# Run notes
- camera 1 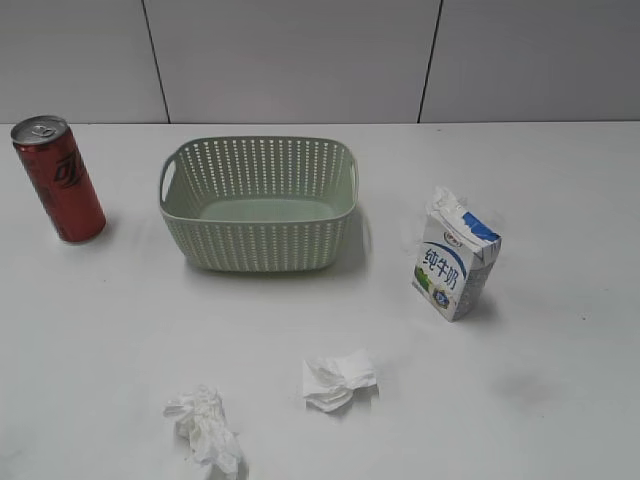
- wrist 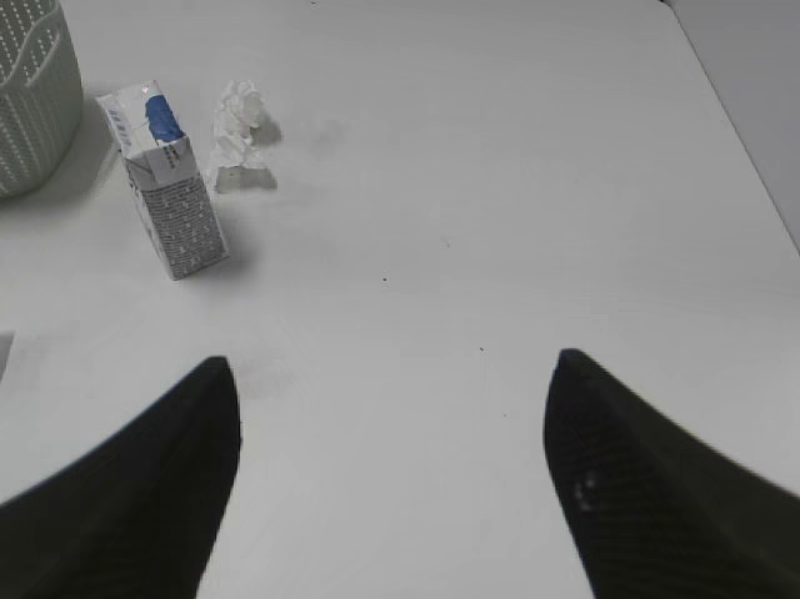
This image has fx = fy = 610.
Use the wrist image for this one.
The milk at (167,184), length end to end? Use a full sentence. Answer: The longest side of the milk at (167,184) is approximately 118 mm.
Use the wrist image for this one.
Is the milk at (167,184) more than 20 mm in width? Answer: Yes.
